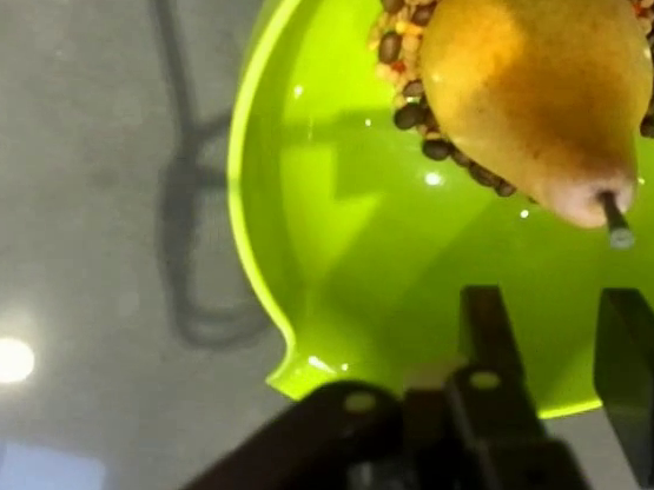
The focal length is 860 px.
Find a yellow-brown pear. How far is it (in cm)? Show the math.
Position in the image: (536, 68)
Endpoints: (421, 66), (648, 104)
Size in the image = sqrt((648 - 421)^2 + (104 - 66)^2) = 230 px
Actual size ≈ 6.8 cm
Distance = focal length * actual size / size in the image = 860 * 6.8 / 230 = 25.4 cm
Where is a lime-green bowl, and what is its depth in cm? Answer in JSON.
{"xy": [374, 231], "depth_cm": 31.3}
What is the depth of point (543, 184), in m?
0.23
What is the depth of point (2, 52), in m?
0.28
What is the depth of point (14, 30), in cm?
27.8
